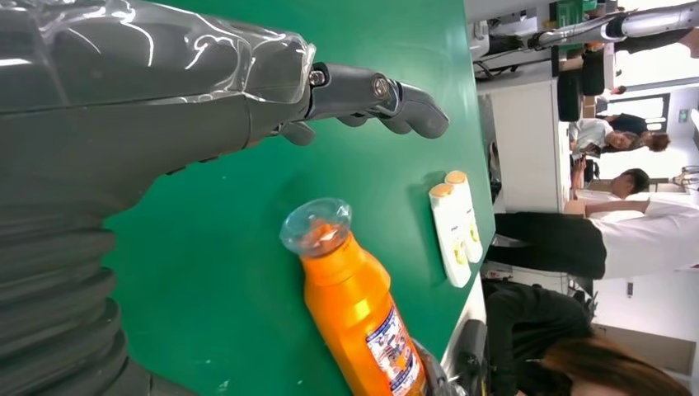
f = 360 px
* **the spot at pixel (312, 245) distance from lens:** 0.255 metres
